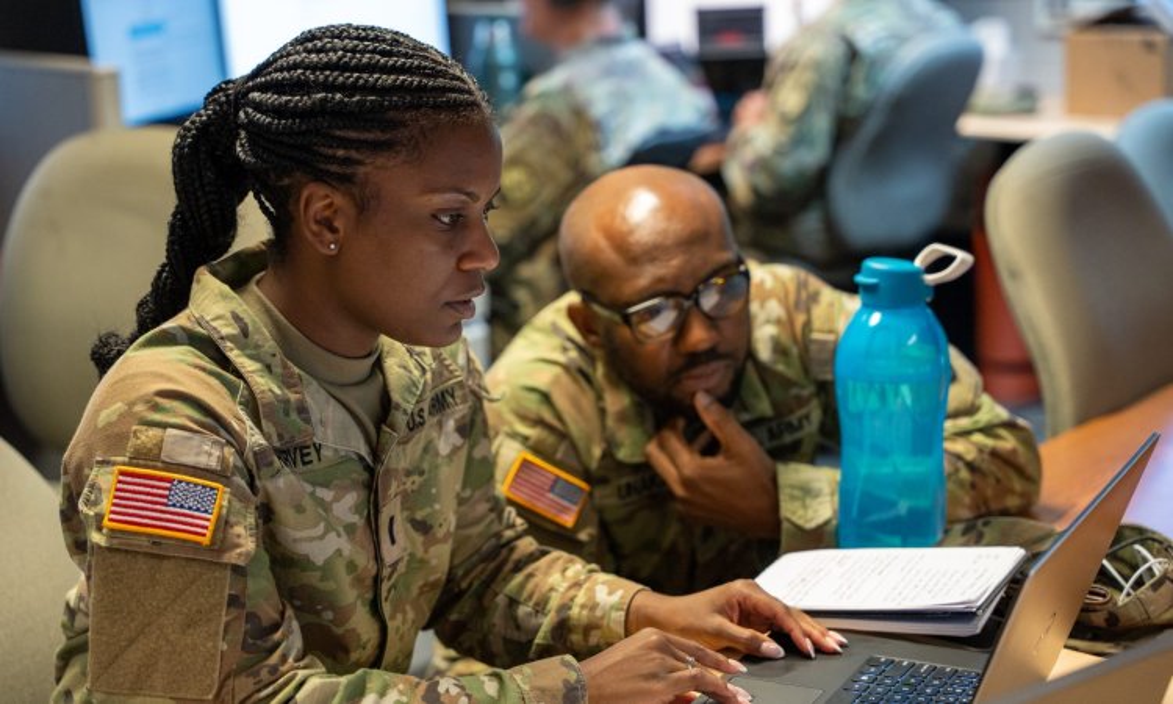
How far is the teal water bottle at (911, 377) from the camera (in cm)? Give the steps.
Opposite edges: (930, 243), (900, 547)
Physical size ≈ 33.8 cm
Apparent size = sqrt((930 - 900)^2 + (547 - 243)^2) = 305 px
Focal length ≈ 1530 px
Depth = focal length * physical size / apparent size = 1530 * 33.8 / 305 = 169.6 cm
